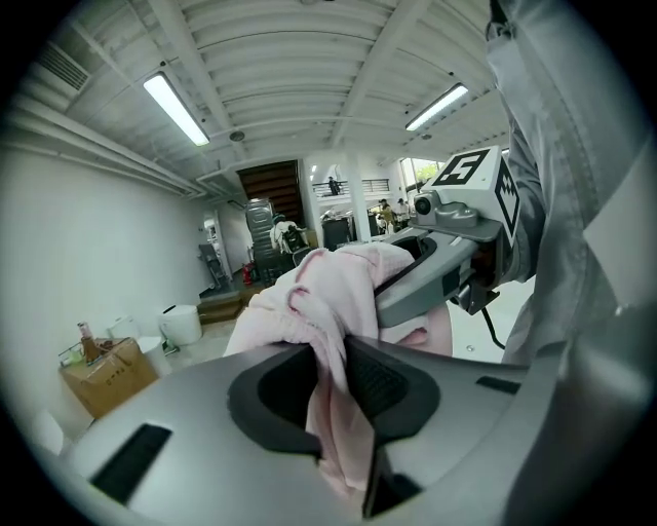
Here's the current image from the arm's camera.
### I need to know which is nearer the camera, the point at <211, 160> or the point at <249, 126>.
It looks like the point at <249, 126> is nearer.

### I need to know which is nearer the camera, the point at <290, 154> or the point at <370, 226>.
It looks like the point at <290, 154> is nearer.

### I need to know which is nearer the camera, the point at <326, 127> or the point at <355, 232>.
It looks like the point at <326, 127> is nearer.

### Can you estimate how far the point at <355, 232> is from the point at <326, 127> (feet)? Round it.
7 feet

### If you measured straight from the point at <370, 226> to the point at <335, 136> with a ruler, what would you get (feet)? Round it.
Approximately 6 feet.

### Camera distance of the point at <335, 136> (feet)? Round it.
Roughly 7 feet.

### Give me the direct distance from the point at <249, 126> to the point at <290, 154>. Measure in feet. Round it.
Looks like 3 feet.

